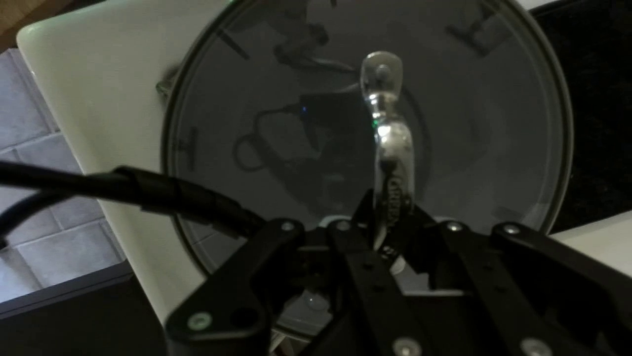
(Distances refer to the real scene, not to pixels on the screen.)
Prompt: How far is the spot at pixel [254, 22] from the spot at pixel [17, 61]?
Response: It's about 1.239 m.

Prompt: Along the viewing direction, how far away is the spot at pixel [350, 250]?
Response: Depth: 0.109 m.

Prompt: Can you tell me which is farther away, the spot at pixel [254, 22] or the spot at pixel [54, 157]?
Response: Probably the spot at pixel [54, 157].

